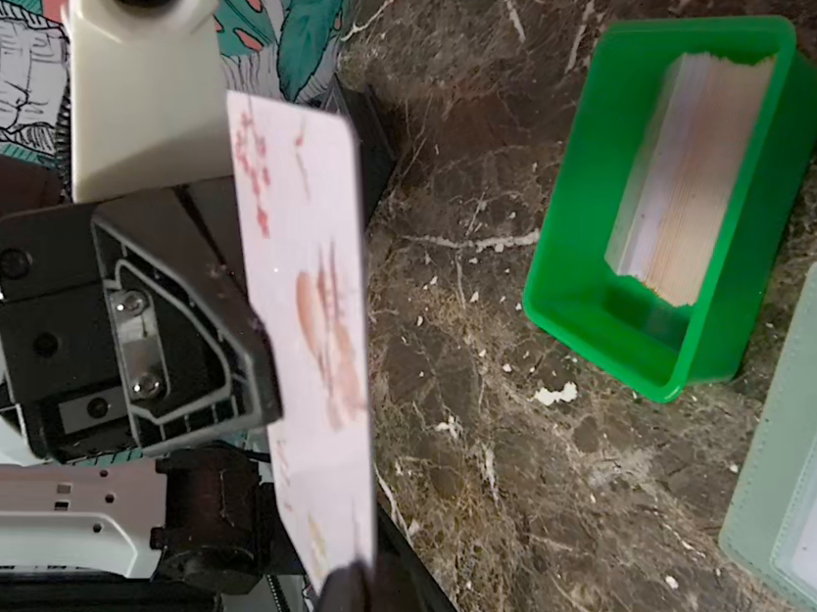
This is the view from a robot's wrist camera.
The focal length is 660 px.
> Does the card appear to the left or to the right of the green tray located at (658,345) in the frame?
left
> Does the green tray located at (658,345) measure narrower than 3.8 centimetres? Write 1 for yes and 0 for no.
0
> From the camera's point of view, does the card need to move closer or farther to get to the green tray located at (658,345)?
farther
